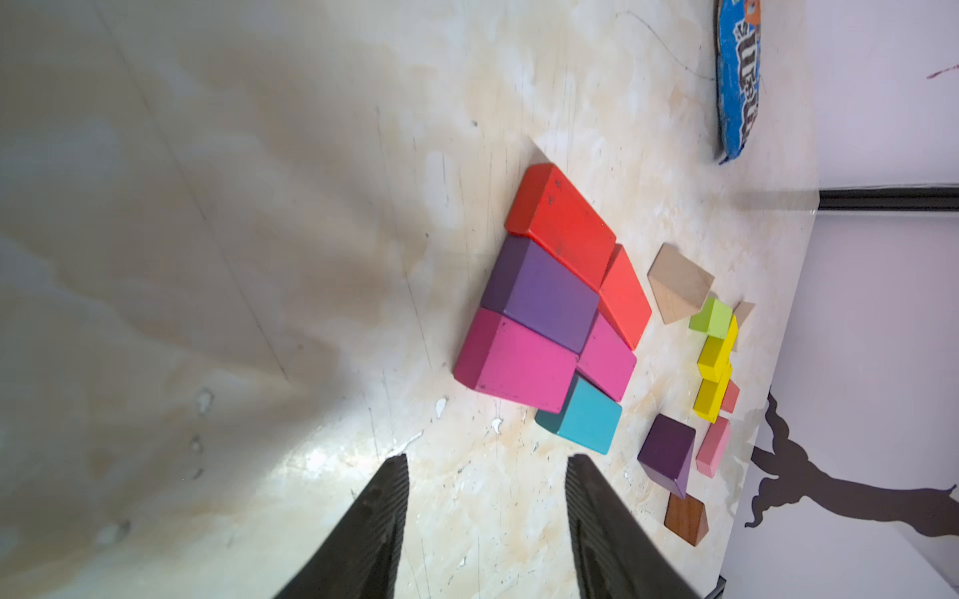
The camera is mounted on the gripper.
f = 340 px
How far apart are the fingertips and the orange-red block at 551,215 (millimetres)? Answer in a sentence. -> The orange-red block at 551,215 lies roughly 91 mm from the fingertips.
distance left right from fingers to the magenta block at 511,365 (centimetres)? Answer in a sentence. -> The lateral offset of the magenta block at 511,365 from the gripper fingertips is 1.1 cm to the right.
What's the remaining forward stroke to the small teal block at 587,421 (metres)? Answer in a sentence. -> To be level with the small teal block at 587,421, the gripper must still advance 0.067 m.
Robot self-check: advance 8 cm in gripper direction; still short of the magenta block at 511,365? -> no
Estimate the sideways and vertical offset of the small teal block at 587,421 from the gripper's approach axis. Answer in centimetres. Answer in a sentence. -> The alignment correction needed for the small teal block at 587,421 in the end effector's frame is 5.6 cm to the right and 5.2 cm down.
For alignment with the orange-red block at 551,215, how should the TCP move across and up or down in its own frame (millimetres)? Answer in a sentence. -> In gripper coordinates, pointing the fingers straight at the orange-red block at 551,215 calls for a shift of 27 mm to the right and 51 mm up.
